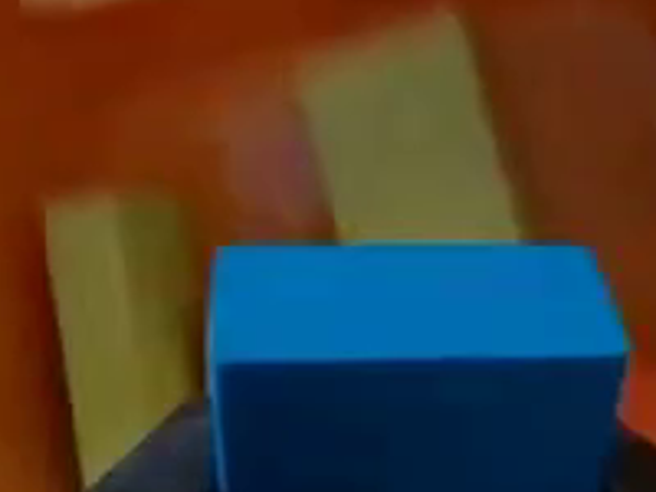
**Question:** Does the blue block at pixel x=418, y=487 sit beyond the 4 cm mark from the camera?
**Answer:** Yes.

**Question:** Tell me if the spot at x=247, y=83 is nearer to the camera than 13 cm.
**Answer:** No.

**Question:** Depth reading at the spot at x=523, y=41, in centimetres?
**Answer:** 18.9 cm.

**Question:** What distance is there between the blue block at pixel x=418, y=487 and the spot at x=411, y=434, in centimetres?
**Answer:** 0.5 cm.

